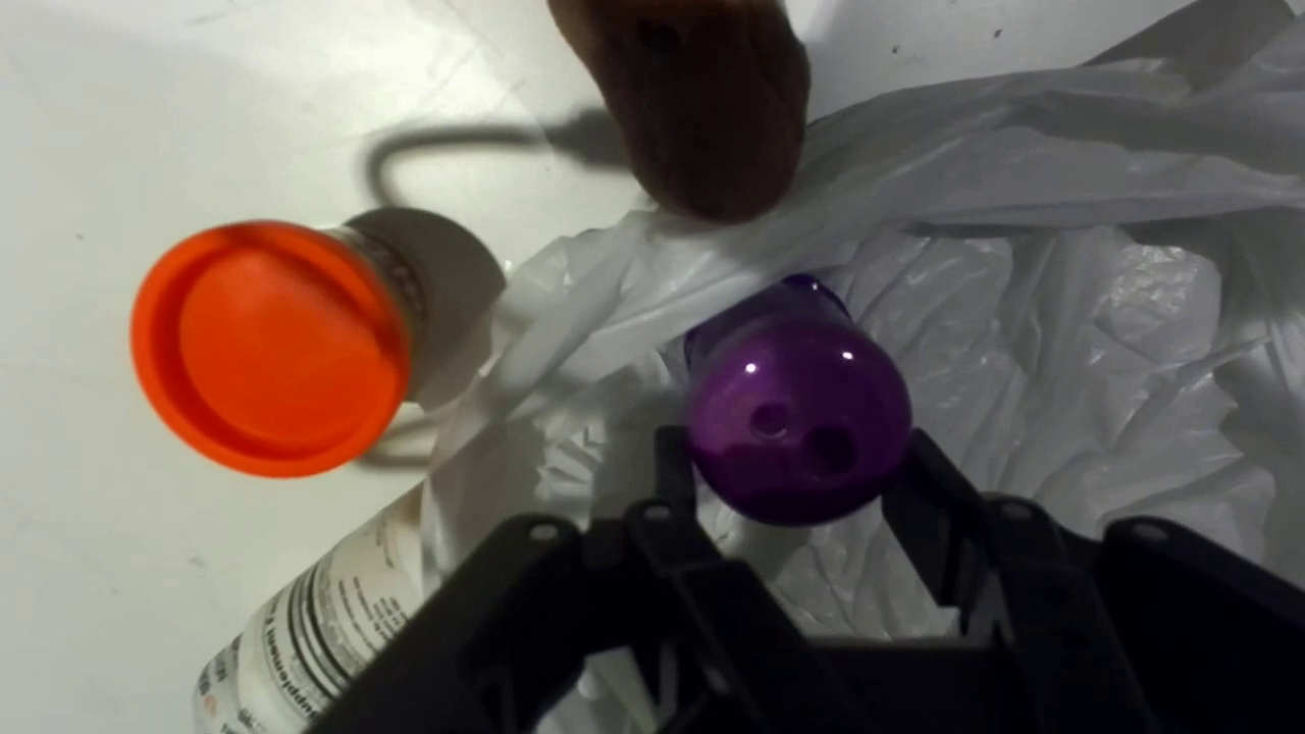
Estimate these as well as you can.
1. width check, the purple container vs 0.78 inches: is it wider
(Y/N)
Y
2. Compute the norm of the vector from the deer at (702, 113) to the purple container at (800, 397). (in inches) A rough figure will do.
roughly 2 inches
